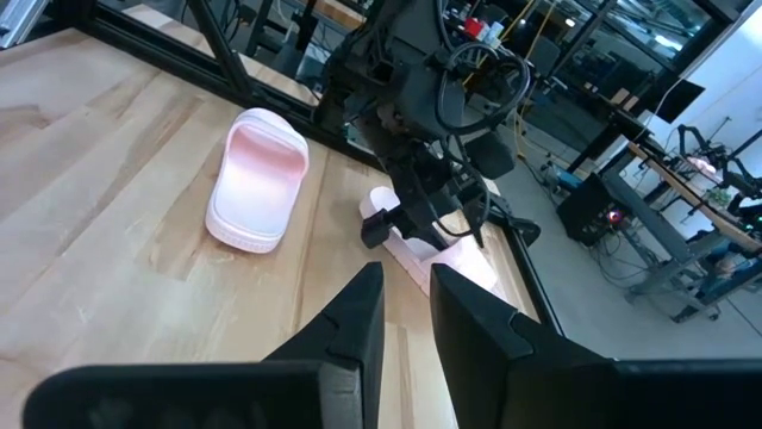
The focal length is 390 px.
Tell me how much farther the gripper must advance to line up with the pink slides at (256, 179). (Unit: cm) about 32.3cm
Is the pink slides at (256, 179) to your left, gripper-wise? yes
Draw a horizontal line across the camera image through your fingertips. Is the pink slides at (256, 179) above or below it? above
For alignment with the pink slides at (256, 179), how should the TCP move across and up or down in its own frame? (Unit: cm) left by 14.9cm / down by 6.3cm
